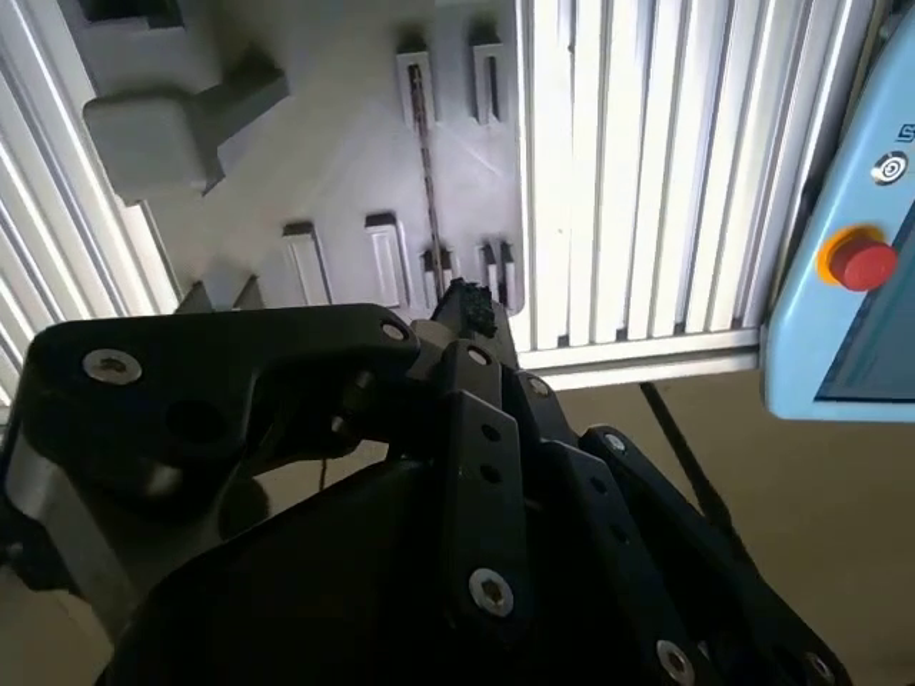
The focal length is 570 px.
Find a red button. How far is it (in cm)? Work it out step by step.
Location: (862, 265)
Edges: (843, 243), (883, 282)
Size in the image = sqrt((883 - 843)^2 + (282 - 243)^2) = 56 px
Actual size: about 3.0 cm
Depth = focal length * actual size / size in the image = 570 * 3.0 / 56 = 30.5 cm
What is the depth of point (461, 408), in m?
0.095
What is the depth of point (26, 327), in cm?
35.2
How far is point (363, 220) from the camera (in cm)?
32.0
